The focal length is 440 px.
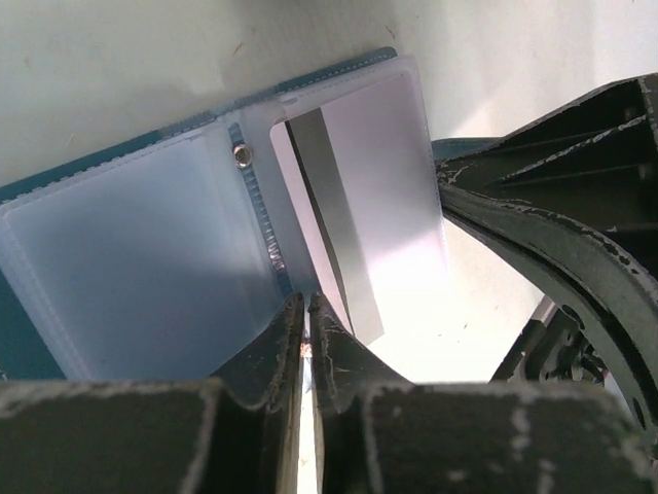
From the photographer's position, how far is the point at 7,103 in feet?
0.300

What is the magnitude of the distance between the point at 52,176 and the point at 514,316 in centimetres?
26.9

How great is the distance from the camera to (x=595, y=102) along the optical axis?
0.484 ft

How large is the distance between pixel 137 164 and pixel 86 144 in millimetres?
14

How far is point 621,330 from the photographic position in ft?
0.384

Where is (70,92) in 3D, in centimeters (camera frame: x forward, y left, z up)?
(9.9, 6.0, 3.6)

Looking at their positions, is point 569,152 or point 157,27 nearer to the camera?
point 157,27

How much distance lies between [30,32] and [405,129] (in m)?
0.110

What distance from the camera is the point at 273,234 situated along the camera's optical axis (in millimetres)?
139

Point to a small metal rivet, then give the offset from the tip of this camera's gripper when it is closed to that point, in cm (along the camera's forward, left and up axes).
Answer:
(243, 154), offset (-2.0, 1.8, 4.5)

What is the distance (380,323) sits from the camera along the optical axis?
16.3cm

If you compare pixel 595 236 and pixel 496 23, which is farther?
pixel 496 23

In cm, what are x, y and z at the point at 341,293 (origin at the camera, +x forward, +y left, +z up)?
(14.7, -0.4, -1.6)

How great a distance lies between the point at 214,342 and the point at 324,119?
2.84 inches

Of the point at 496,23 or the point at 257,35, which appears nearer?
the point at 257,35

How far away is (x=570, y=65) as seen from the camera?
0.292 m

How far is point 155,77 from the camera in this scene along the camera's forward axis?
11.2cm

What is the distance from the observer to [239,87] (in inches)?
5.08

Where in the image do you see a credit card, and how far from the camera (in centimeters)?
(366,197), 14.7 centimeters
